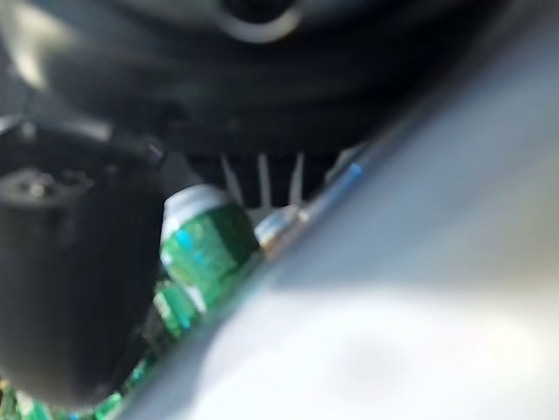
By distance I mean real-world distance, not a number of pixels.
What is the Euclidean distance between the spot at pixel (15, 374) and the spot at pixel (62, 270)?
3.2 centimeters
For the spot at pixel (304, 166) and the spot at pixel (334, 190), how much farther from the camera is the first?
2.5 centimeters
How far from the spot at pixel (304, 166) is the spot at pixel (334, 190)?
2.7 centimeters
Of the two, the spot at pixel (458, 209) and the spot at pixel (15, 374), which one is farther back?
the spot at pixel (15, 374)
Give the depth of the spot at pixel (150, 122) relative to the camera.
6.1 centimeters
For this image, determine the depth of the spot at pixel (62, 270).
6.2 centimeters
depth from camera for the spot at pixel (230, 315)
6.5 centimeters
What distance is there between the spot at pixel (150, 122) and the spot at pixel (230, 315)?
5.0 centimeters
